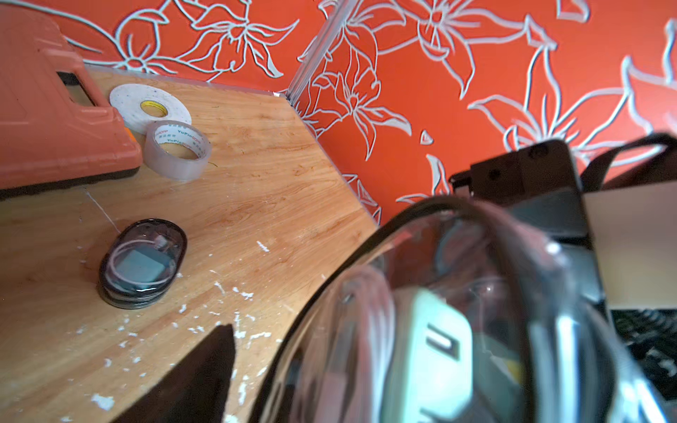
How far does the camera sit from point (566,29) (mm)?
498mm
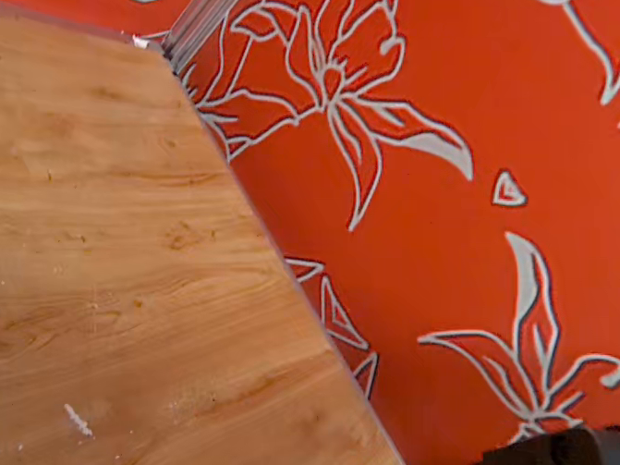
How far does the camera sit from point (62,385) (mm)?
444mm
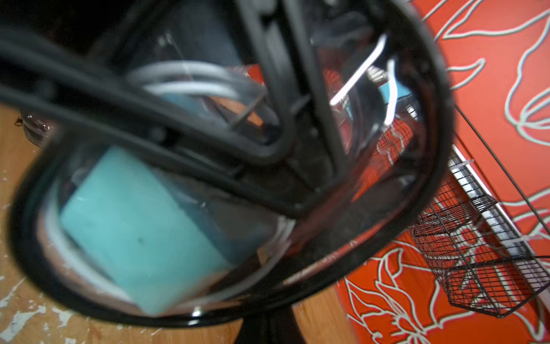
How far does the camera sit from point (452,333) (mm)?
433mm
